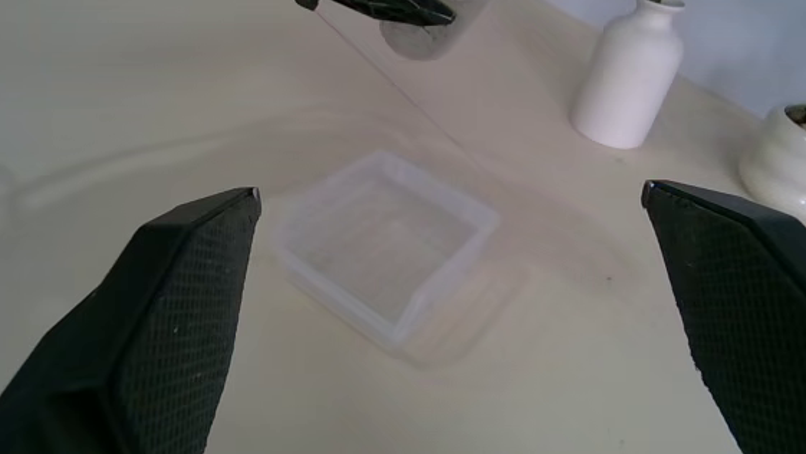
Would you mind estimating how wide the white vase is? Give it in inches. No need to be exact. 3in, roughly.
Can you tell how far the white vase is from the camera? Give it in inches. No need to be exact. About 21in from the camera.
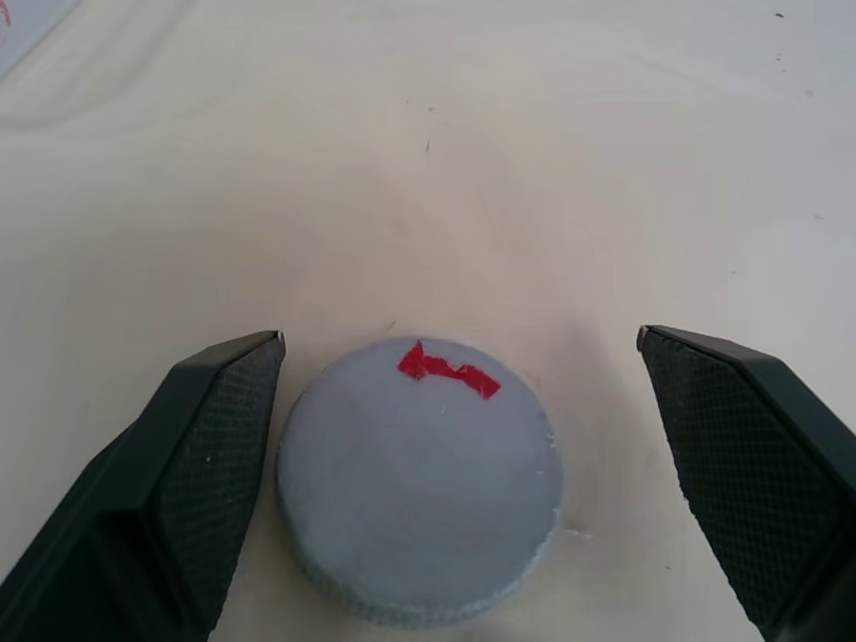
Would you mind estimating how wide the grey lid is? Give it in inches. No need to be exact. 2in, roughly.
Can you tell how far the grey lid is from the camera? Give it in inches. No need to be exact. About 3in from the camera.
